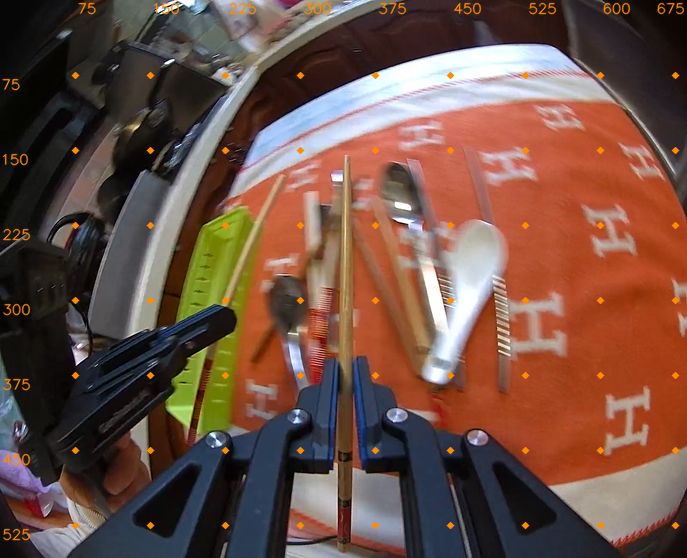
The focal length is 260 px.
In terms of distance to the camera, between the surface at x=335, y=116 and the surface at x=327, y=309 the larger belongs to the surface at x=335, y=116.
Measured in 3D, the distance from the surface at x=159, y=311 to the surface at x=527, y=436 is 53.7 centimeters.
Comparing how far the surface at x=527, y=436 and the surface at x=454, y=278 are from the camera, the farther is the surface at x=454, y=278.
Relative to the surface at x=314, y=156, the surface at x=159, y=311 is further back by 5.2 centimeters.
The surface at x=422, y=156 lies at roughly 24.1 centimeters from the camera.
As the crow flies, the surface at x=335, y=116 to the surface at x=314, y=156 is 9.8 centimeters.
